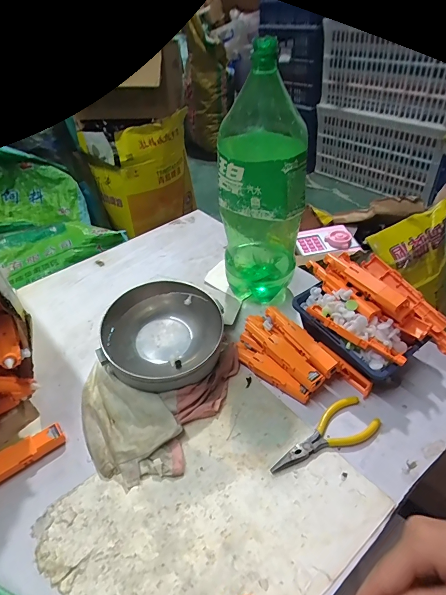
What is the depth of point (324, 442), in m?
0.384
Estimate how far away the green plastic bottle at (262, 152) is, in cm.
47.9
